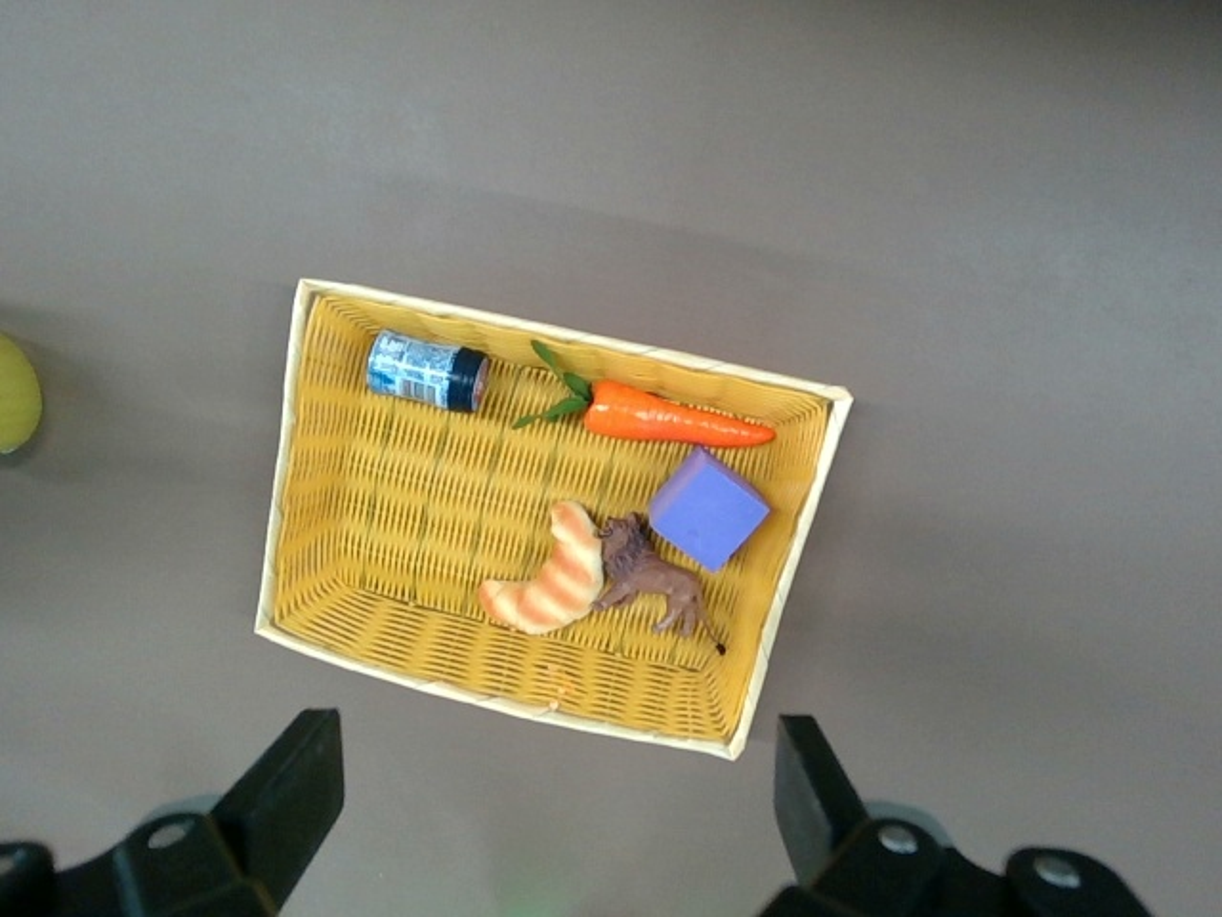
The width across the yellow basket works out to 38cm.
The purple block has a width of 7cm.
